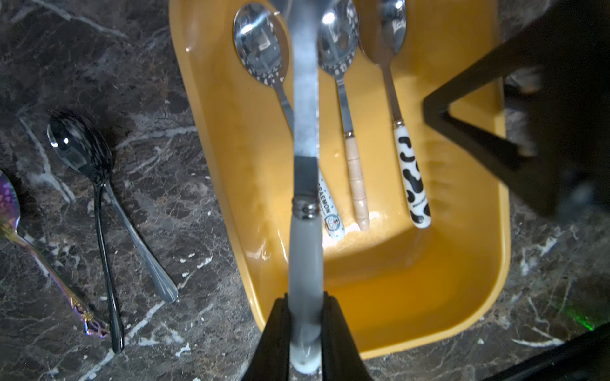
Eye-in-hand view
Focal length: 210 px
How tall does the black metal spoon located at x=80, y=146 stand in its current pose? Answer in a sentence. Its top is 2.3 cm up.
